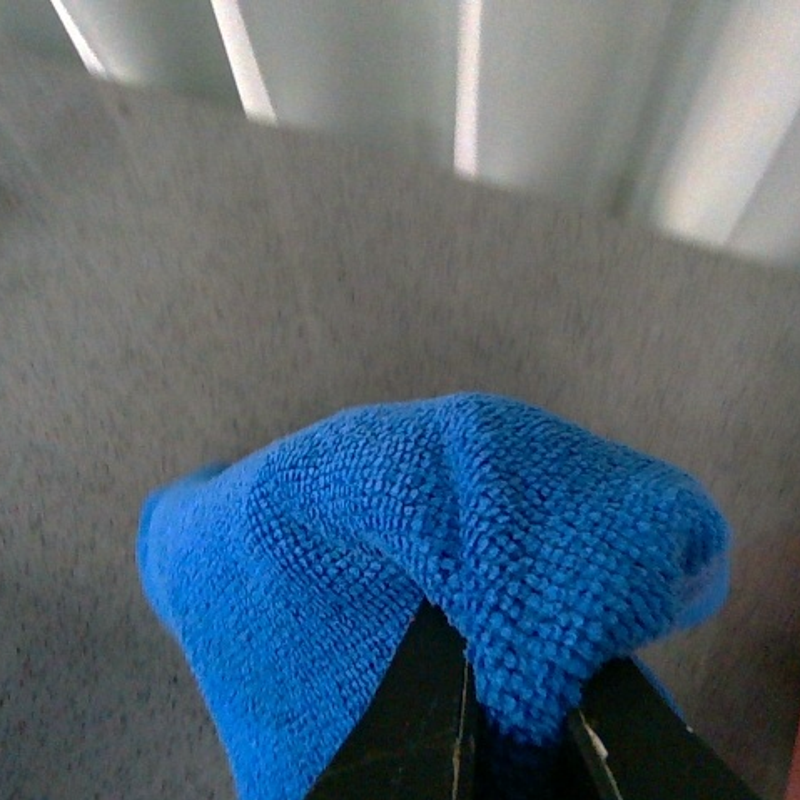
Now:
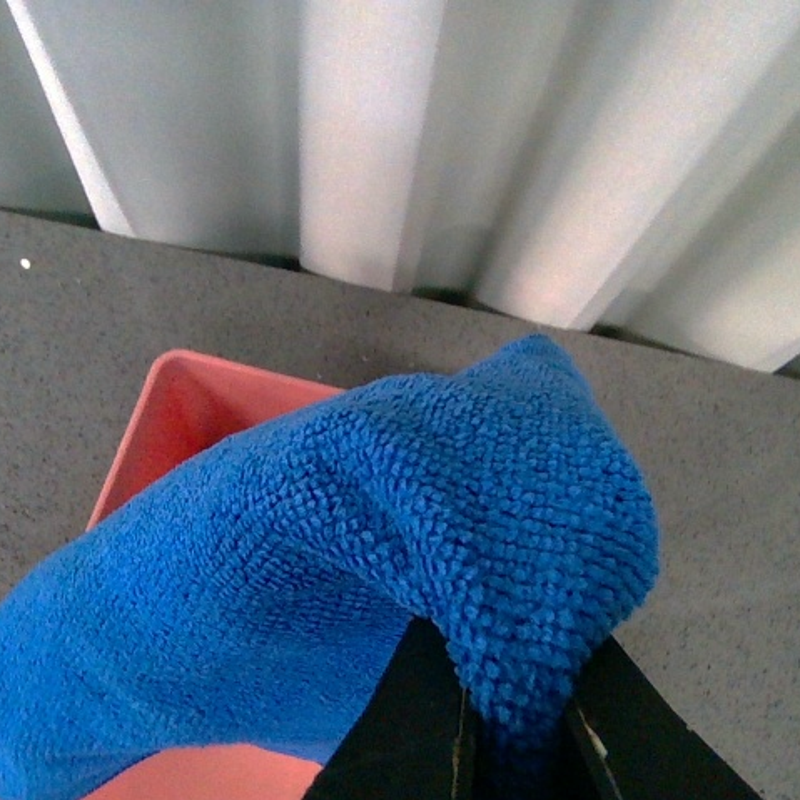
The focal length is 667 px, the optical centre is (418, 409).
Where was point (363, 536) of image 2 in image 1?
moved
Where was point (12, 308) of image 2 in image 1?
[592, 287]
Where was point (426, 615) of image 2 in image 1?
on the gripper
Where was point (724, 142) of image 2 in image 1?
out of view
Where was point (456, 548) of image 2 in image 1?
on the gripper
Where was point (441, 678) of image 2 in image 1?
on the gripper
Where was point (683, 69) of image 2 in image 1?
out of view
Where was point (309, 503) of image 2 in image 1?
moved
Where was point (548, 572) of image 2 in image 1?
on the gripper
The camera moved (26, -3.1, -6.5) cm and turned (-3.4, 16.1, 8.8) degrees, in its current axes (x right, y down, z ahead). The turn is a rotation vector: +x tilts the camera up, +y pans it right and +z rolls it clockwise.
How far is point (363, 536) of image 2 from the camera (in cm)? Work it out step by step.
In image 1: it moved, so can't triangulate
Estimated depth ≈ 8.7 cm
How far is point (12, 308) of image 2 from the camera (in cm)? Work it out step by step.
In image 1: (592, 287)
Lens distortion: small
With the camera's turn undone = (592, 287) rotated by (3.4, -16.1, -8.8) degrees = (379, 239)
Shift in x = 379 − 12 = 367 px
Pixels from centre = 379 − 418 = -39 px
Depth = (focal length × move right − pixels from centre × move ahead) / shift = (667 × 26 − (-39) × (-6.5)) / 367 = (17342 − 253.5) / 367 = 17088.5 / 367 = 46.6 cm
